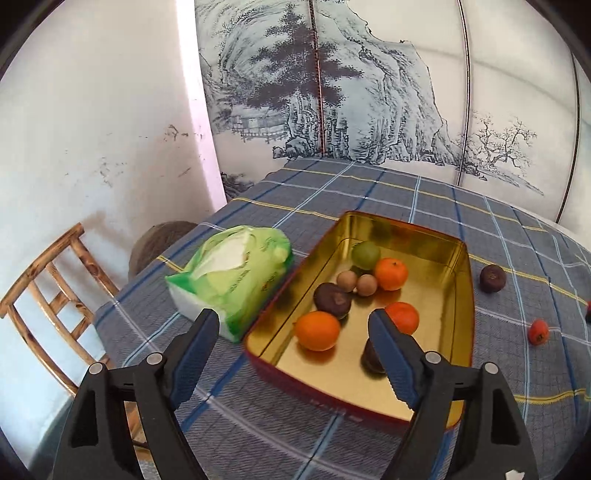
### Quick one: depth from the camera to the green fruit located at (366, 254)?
Approximately 26.2 centimeters

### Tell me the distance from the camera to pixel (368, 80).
Approximately 52.9 centimeters

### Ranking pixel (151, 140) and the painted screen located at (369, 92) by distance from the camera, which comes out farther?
Pixel (151, 140)

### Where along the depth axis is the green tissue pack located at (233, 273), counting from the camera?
Approximately 21.0 centimeters

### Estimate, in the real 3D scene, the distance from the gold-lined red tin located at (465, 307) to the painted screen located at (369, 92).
Approximately 66.8 centimeters

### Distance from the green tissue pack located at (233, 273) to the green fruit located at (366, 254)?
Approximately 15.4 centimeters

